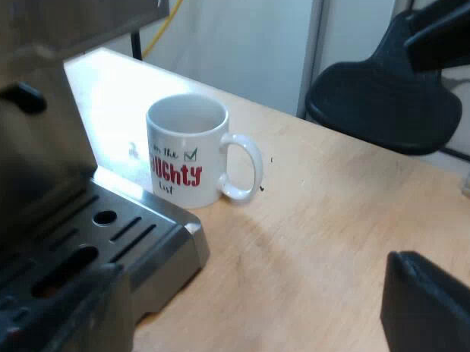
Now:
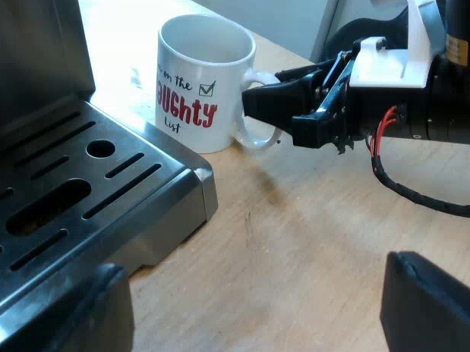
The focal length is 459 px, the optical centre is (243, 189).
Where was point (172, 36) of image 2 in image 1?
[158, 116]
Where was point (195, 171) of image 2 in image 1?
[186, 226]
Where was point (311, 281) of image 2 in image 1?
[298, 311]
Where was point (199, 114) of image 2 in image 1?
[187, 176]
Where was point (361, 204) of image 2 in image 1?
[339, 237]
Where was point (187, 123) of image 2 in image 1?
[178, 184]
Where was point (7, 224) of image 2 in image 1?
[31, 290]
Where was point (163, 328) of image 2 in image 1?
out of view
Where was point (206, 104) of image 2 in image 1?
[192, 167]
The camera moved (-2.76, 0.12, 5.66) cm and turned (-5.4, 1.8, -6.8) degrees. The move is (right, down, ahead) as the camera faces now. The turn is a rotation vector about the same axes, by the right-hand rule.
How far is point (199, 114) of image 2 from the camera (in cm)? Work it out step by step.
Match in image 1: (187, 176)
Lens distortion: small
Without the rotation = (187, 176) rotated by (5.4, -1.8, 6.8) degrees = (176, 125)
Parallax in x = 176 - 199 = -23 px
Pixels from centre = 176 - 243 = -67 px
Depth = (focal length * move right - pixels from centre * move ahead) / parallax = (459 * (-2.76) - (-67) * 5.66) / (-23) = (-1266.84 - (-379.22)) / (-23) = -887.62 / (-23) = 38.6 cm
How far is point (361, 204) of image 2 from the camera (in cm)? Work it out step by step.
Match in image 1: (339, 237)
Lens distortion: small
Without the rotation = (339, 237) rotated by (5.4, -1.8, 6.8) degrees = (320, 204)
Parallax in x = 320 - 361 = -41 px
Pixels from centre = 320 - 243 = 77 px
Depth = (focal length * move right - pixels from centre * move ahead) / parallax = (459 * (-2.76) - 77 * 5.66) / (-41) = (-1266.84 - 435.82) / (-41) = -1702.66 / (-41) = 41.5 cm
